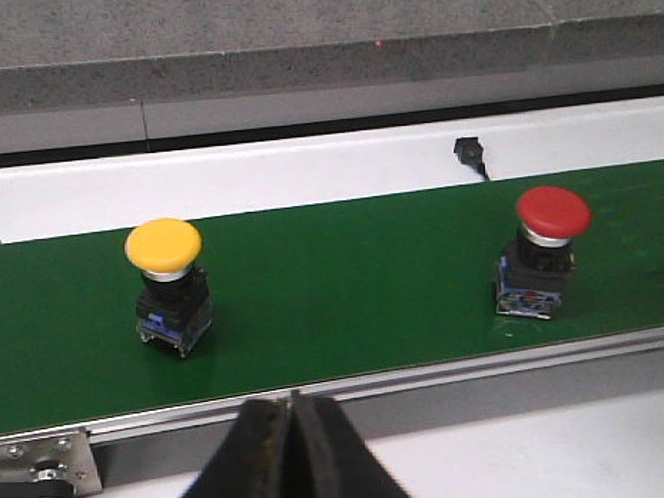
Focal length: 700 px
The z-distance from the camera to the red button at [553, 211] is 0.377 m.
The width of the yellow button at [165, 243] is 0.037 m.
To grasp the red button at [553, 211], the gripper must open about 0.037 m.
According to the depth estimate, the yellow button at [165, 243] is 0.347 m from the camera.
